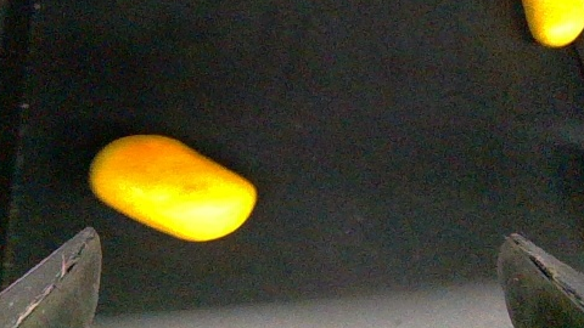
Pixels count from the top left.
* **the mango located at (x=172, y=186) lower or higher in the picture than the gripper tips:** higher
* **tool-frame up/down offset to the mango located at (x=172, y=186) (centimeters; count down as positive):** +12.4
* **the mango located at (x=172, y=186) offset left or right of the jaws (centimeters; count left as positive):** +6.9
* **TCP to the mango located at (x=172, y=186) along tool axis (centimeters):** 19.6
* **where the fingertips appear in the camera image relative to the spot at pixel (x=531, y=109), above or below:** below
